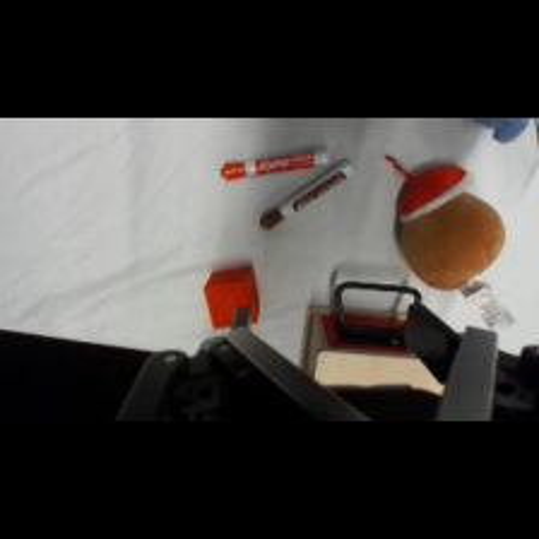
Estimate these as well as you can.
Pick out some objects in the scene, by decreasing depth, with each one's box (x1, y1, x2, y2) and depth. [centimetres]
- red cube: [205, 267, 260, 330]; 34.5 cm
- brown marker: [260, 159, 354, 231]; 33.1 cm
- brown plush toy: [387, 156, 505, 291]; 29.9 cm

